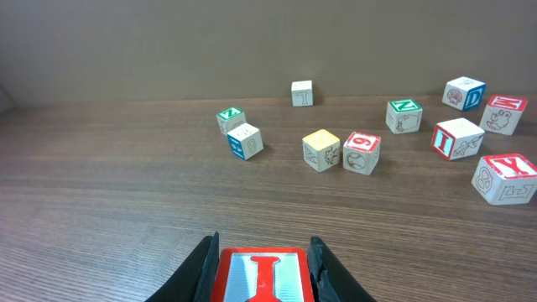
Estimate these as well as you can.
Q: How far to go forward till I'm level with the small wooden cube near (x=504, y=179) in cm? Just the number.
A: 11.7
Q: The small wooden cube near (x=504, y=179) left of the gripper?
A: No.
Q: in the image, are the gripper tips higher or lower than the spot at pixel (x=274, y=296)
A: Higher.
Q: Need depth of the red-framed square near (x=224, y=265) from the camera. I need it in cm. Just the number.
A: 8.5
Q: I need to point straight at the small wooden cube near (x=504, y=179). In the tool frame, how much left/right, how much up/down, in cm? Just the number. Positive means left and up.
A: [-19.1, -4.0]
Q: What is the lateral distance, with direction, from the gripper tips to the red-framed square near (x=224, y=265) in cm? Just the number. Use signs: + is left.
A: 1.3
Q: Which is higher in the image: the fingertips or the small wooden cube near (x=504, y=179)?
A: The small wooden cube near (x=504, y=179).
